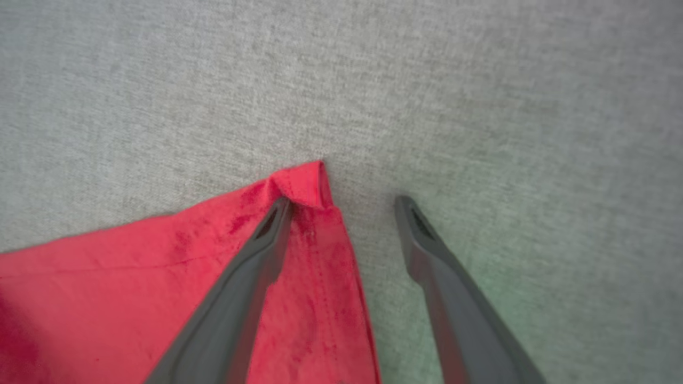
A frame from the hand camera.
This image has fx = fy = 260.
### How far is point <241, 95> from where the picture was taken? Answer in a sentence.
Point <241, 95> lies at roughly 9.6 cm from the camera.

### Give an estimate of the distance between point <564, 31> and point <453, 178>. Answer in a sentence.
Measured in 3D, the distance from point <564, 31> to point <453, 178> is 5.7 cm.

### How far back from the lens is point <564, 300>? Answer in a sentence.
Judging by eye, point <564, 300> is 8.5 cm from the camera.

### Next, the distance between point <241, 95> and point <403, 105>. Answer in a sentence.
The distance from point <241, 95> to point <403, 105> is 5.8 cm.

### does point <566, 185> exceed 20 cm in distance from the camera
no

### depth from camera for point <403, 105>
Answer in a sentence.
Point <403, 105> sits 8.7 cm from the camera.

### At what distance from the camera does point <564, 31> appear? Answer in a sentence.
Point <564, 31> has a depth from the camera of 7.8 cm.

